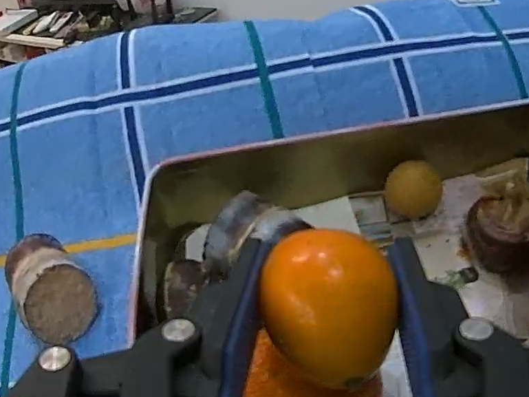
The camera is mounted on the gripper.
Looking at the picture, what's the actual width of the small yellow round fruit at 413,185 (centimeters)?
2.6 cm
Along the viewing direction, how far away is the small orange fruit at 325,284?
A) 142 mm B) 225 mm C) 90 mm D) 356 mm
C
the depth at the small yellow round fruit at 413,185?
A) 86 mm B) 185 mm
B
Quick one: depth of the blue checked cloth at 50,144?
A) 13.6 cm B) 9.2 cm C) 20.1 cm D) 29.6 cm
C
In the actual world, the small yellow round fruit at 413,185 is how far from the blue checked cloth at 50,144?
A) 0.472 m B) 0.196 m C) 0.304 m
B
